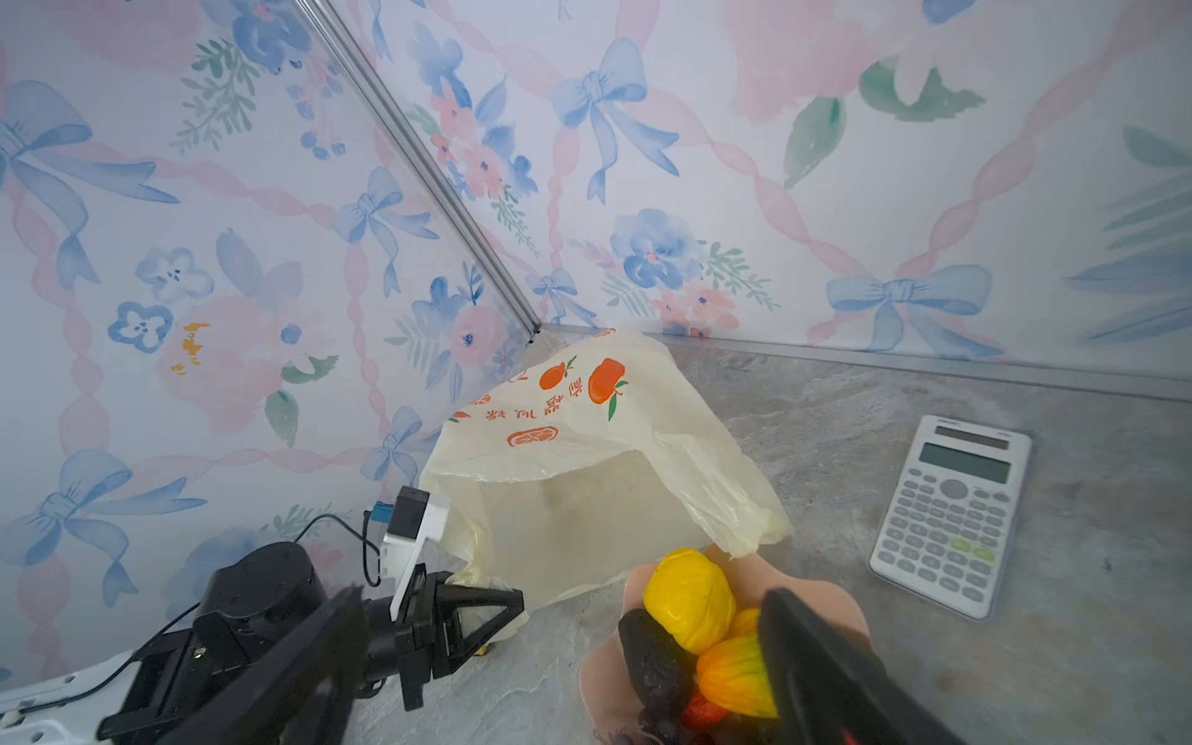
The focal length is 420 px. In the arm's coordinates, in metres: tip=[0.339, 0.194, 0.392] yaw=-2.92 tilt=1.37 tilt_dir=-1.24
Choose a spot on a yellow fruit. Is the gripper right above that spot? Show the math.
Yellow fruit: at (689, 596)
Where the gripper would land: below the picture
Offset right in the picture ≈ -0.025 m
Offset up in the picture ≈ 0.113 m
Picture right, in the arm's axes = (cos(yaw), sin(yaw)) = (cos(-2.92), sin(-2.92)) = (-0.976, -0.220)
Picture up, in the arm's axes = (-sin(yaw), cos(yaw)) = (0.220, -0.976)
Move = offset right * picture right + offset up * picture up = -0.025 * (-0.976, -0.220) + 0.113 * (0.220, -0.976) = (0.049, -0.105) m
Goal = tip + move = (0.339, 0.194) + (0.049, -0.105) = (0.388, 0.089) m
Distance to move = sqrt(0.049^2 + (-0.105)^2) = 0.116 m
Lined up (within 0.02 m)? 0.116 >= 0.02, so no
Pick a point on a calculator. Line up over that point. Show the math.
Calculator: at (941, 547)
Where the gripper would land: below the picture
Offset right in the picture ≈ 0.179 m
Offset up in the picture ≈ 0.140 m
Picture right, in the arm's axes = (cos(yaw), sin(yaw)) = (cos(-2.92), sin(-2.92)) = (-0.976, -0.220)
Picture up, in the arm's axes = (-sin(yaw), cos(yaw)) = (0.220, -0.976)
Move = offset right * picture right + offset up * picture up = 0.179 * (-0.976, -0.220) + 0.140 * (0.220, -0.976) = (-0.144, -0.176) m
Goal = tip + move = (0.339, 0.194) + (-0.144, -0.176) = (0.195, 0.018) m
Distance to move = sqrt((-0.144)^2 + (-0.176)^2) = 0.227 m
Lined up before the move (within 0.02 m)? 0.227 >= 0.02, so no
